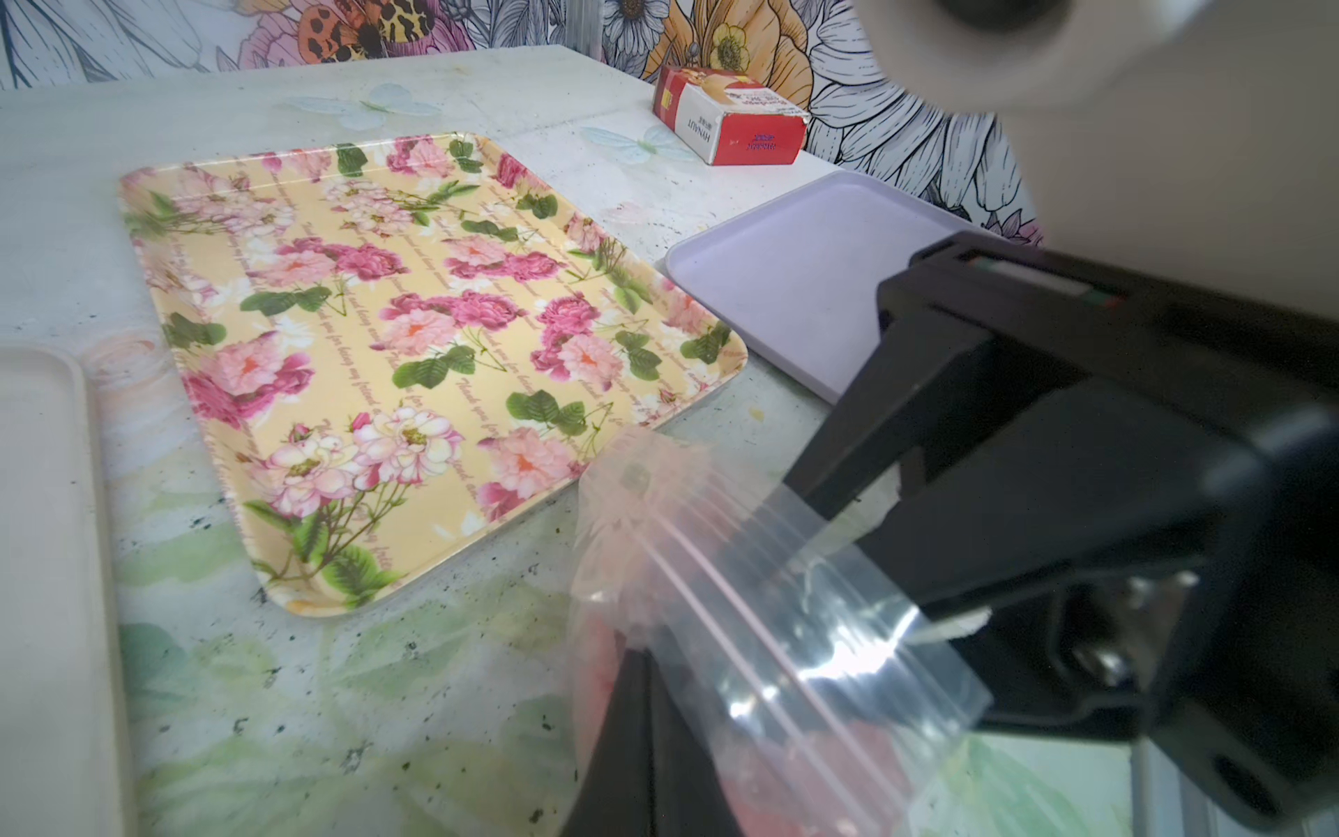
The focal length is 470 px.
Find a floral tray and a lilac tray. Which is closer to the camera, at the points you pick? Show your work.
Floral tray: at (420, 338), depth ≈ 22.5 cm
Lilac tray: at (788, 271), depth ≈ 33.2 cm
Compare the depths: 22.5 < 33.2
Closer to the camera: floral tray
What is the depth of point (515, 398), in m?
0.213
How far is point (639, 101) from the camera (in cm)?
54.4
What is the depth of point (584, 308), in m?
0.264
